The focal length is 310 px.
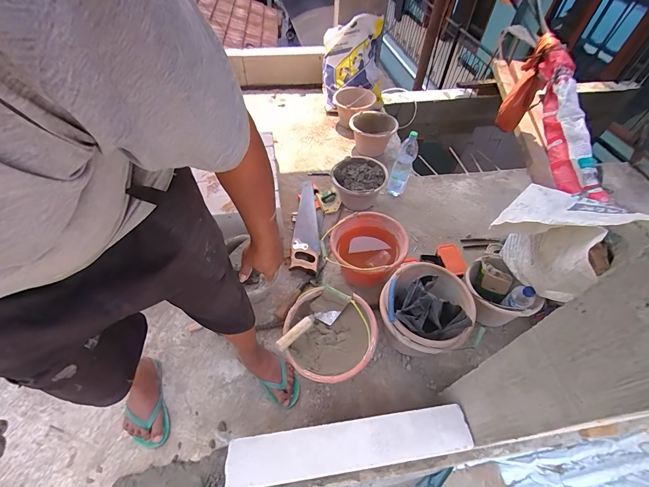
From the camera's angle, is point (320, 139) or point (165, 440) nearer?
point (165, 440)

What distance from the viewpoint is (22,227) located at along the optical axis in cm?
21.0

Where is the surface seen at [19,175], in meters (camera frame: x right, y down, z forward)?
(-0.172, -0.038, 0.175)

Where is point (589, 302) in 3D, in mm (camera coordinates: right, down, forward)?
(377, 84, 443)

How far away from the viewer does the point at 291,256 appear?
130.3 cm

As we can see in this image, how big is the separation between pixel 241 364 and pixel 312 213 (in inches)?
28.40

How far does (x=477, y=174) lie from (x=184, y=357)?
1.695 meters

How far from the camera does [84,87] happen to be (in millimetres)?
148

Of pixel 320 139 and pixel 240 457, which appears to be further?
pixel 320 139

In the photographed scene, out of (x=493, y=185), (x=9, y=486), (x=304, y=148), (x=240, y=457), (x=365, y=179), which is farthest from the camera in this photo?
(x=304, y=148)

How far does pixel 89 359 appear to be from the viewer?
1.891 feet

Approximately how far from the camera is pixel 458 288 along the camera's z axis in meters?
1.021

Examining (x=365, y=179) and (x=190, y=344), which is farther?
(x=365, y=179)

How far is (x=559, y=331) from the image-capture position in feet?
1.615

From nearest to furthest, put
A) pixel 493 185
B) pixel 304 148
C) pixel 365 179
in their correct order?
1. pixel 365 179
2. pixel 493 185
3. pixel 304 148

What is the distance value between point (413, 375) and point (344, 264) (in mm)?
441

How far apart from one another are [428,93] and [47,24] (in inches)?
107.99

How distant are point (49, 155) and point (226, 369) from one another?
0.995 metres

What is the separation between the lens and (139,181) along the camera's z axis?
44.2 cm

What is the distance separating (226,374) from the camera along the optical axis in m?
1.037

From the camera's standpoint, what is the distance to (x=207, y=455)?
900 mm

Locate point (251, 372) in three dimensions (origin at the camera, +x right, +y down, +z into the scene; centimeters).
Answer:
(-24.3, 42.5, 102.9)

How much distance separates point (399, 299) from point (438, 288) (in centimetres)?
13.5
